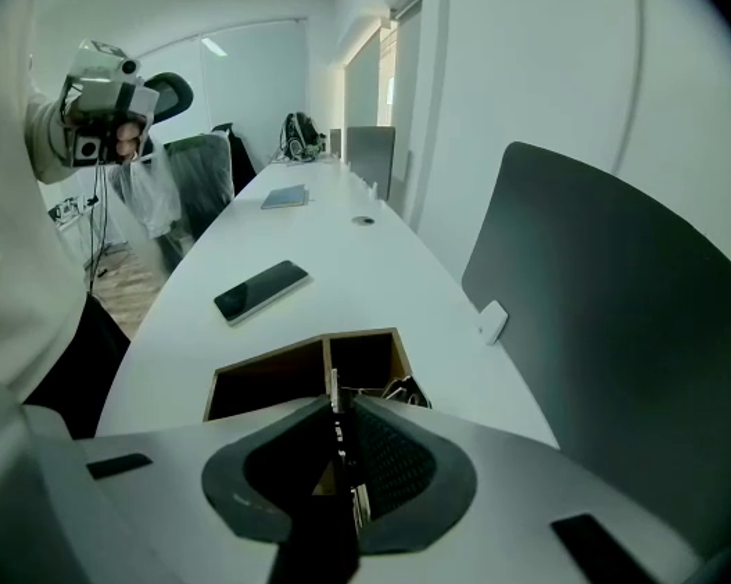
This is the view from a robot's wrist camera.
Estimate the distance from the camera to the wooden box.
16.7 cm from the camera.
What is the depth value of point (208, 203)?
Its depth is about 64.0 cm.
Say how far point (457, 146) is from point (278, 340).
I get 57.4 cm.
